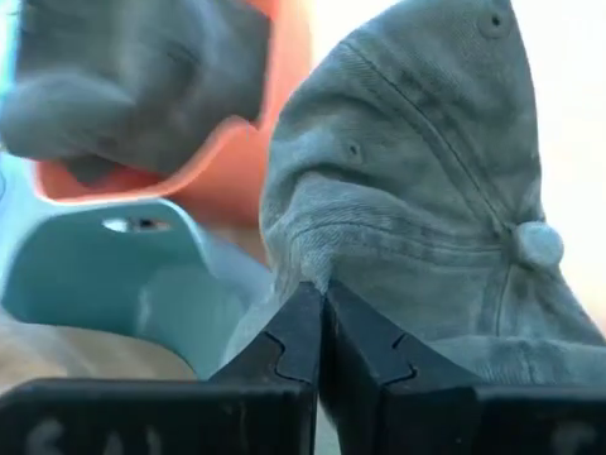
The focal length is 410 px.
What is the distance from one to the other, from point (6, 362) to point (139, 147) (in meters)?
0.17

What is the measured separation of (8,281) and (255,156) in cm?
20.0

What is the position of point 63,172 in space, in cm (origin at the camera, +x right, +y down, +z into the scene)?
(-18.7, -4.3, 30.8)

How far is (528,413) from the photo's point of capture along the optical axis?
0.118 feet

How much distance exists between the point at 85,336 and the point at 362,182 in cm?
26.0

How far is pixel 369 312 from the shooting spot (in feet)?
0.28

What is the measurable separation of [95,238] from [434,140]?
26.0cm

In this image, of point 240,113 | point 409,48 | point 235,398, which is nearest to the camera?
point 235,398

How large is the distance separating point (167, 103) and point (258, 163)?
0.265 ft

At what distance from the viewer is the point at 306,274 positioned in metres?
0.12

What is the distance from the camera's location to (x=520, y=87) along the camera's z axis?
130 mm

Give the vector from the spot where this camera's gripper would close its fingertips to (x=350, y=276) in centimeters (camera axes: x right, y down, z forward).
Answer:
(0.9, -0.6, 0.9)

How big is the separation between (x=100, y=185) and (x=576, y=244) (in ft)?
1.11

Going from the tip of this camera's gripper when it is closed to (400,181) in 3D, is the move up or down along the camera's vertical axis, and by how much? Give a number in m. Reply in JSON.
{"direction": "up", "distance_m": 0.035}

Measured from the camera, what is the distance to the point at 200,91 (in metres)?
0.30

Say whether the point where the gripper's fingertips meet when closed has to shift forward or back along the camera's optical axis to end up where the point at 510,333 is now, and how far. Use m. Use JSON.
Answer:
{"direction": "forward", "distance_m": 0.021}

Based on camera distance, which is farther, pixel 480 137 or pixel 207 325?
pixel 207 325

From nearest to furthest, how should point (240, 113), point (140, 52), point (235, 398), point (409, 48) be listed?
point (235, 398) < point (409, 48) < point (140, 52) < point (240, 113)

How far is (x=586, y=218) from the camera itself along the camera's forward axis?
238 mm

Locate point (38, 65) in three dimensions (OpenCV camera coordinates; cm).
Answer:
(-18.1, -11.1, 26.9)

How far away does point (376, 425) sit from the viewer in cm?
6.3

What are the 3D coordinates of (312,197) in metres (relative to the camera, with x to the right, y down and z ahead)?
(0.003, -0.009, 0.124)

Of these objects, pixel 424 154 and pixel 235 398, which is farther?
pixel 424 154

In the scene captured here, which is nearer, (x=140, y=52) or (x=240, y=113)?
(x=140, y=52)

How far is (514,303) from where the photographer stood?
0.440 feet

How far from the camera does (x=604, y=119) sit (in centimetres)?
24.8

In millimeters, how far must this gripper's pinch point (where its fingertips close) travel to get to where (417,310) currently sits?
36
